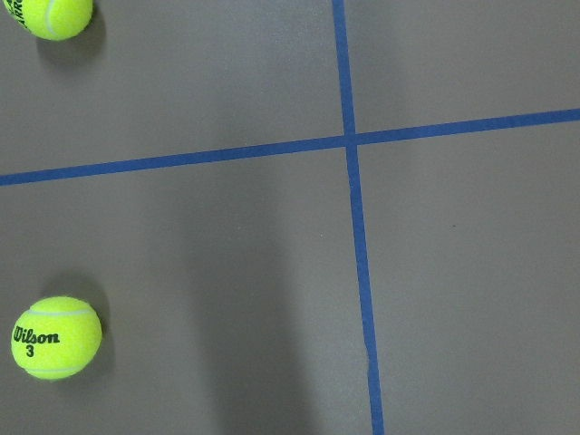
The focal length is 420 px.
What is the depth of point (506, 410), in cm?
36.5
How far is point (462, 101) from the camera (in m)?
0.364
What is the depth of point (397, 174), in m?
0.370
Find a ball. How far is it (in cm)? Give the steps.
Location: (57, 335)
Opposite edges: (56, 296), (56, 379)
Apparent span = 379 - 296 = 83 px
Physical span: about 6.7 cm
Depth = focal length * physical span / apparent span = 420 * 6.7 / 83 = 33.9 cm
